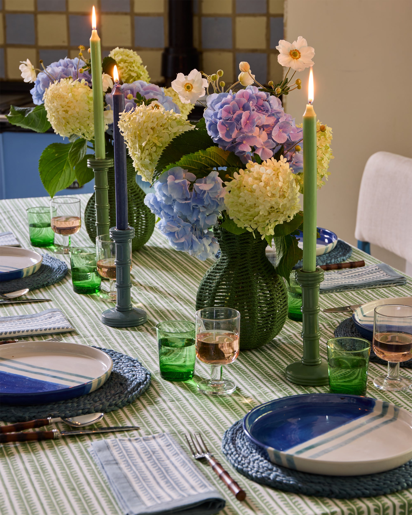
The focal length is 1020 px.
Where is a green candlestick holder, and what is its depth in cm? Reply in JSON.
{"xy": [309, 334], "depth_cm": 151.2}
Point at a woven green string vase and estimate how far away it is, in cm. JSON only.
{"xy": [245, 287], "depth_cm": 160.1}
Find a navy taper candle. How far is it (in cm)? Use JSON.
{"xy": [119, 163], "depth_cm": 167.8}
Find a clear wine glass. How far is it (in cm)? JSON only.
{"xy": [217, 346], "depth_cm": 145.6}
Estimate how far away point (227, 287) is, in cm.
161.0
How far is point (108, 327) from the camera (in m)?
1.725
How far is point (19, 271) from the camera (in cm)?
191.4
